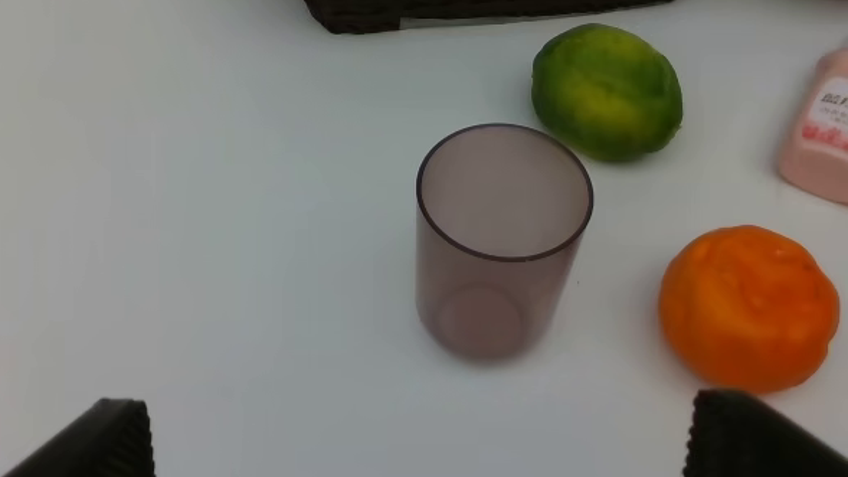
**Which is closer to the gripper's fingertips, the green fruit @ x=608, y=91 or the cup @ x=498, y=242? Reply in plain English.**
Of the two candidates, the green fruit @ x=608, y=91 and the cup @ x=498, y=242, the one nearest the TCP is the cup.

